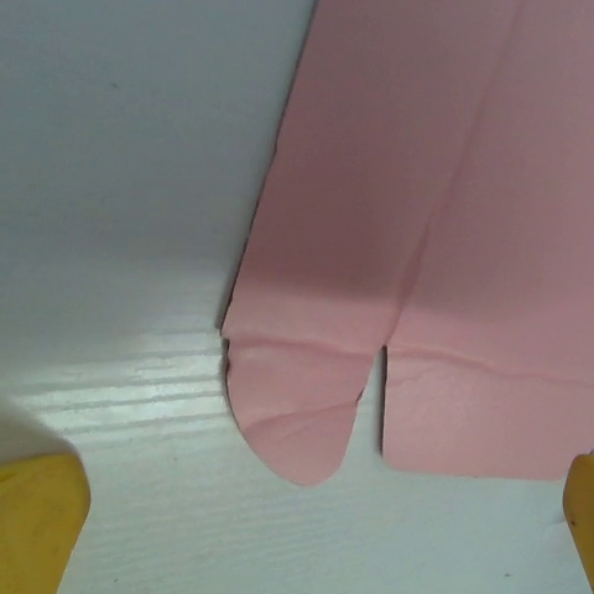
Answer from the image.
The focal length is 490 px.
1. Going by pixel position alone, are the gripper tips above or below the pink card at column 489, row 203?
Below
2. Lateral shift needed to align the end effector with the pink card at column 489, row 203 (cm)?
Right: 3.9 cm
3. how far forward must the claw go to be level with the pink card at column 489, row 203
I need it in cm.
About 5.1 cm
